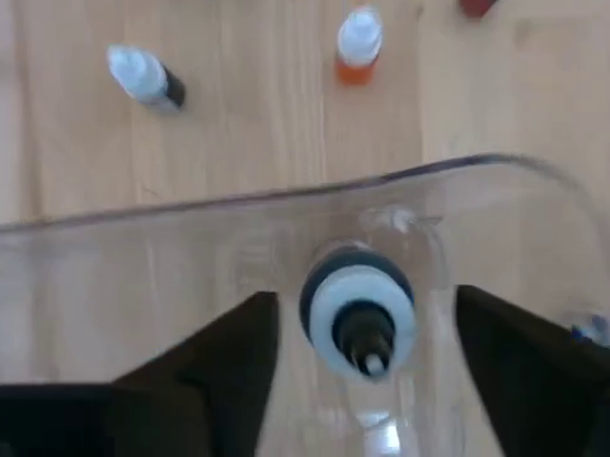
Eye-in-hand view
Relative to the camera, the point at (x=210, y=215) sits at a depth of 20.0 centimetres.
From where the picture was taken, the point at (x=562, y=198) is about 19.1 centimetres away.
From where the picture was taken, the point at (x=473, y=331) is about 9.2 centimetres away.
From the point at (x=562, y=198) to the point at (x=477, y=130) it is 5.4 centimetres.
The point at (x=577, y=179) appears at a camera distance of 19.0 centimetres.
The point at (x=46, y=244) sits 20.4 centimetres from the camera.
